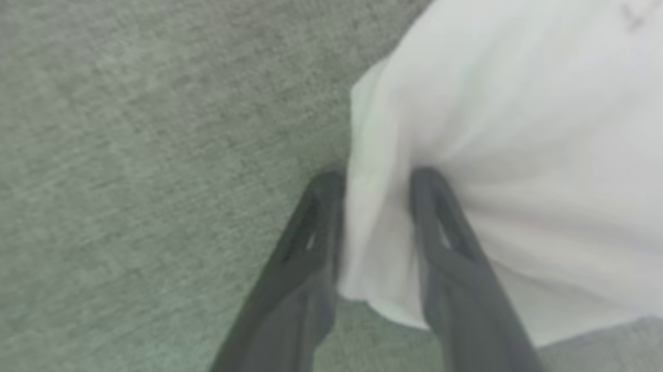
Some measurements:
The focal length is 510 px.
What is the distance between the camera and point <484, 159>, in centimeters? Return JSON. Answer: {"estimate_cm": 8.8}
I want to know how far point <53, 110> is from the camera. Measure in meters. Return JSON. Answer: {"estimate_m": 0.094}
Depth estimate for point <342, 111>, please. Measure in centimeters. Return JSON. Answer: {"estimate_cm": 8.9}
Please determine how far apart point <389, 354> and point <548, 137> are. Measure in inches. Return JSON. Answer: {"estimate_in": 2.1}
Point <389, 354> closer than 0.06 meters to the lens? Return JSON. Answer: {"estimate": false}
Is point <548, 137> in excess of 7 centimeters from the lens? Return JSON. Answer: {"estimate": true}
